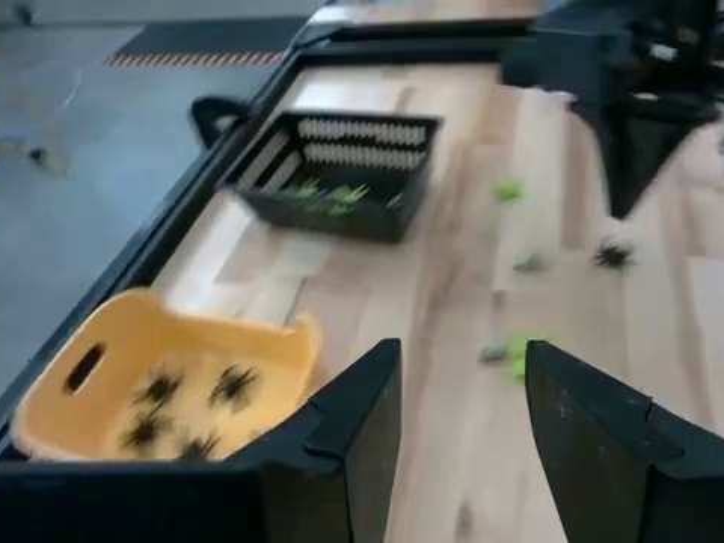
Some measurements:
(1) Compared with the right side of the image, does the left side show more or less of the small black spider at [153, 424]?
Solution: more
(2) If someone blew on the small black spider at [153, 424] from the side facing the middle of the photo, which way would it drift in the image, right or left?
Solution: left
